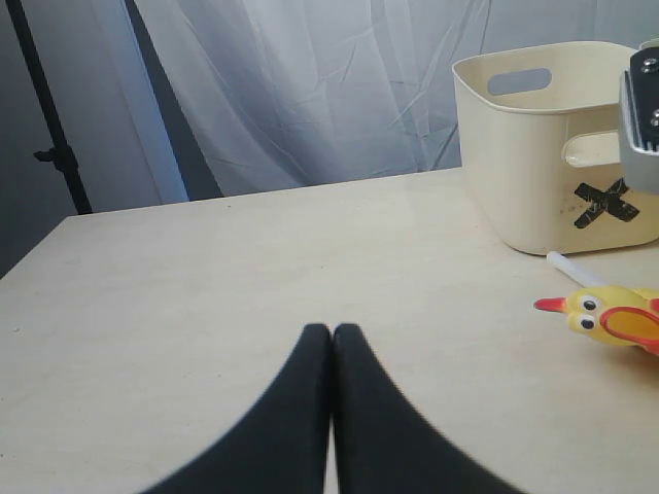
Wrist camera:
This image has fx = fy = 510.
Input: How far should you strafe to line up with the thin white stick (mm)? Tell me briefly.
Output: Estimate: 204 mm right.
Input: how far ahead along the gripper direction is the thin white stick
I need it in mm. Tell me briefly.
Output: Looks like 313 mm.
